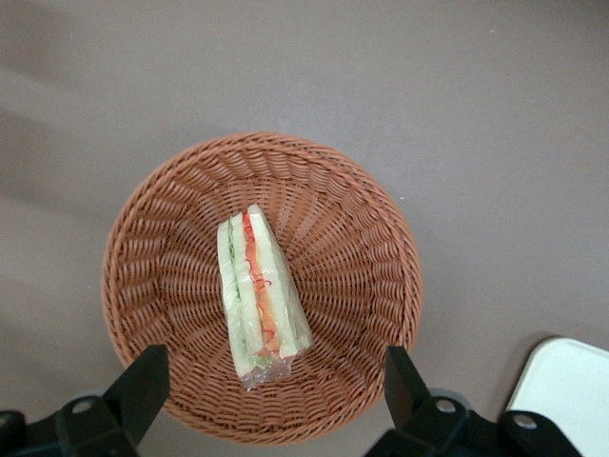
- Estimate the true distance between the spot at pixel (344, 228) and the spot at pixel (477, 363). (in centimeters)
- Approximately 20.8 centimeters
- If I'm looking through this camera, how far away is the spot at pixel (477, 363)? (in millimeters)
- Approximately 396 millimeters
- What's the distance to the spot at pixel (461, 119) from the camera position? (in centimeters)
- Approximately 36.7 centimeters
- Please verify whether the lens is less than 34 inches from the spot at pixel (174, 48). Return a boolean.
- True
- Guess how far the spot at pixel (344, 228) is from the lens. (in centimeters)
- Approximately 36.9 centimeters
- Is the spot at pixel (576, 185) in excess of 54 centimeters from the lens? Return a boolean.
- False
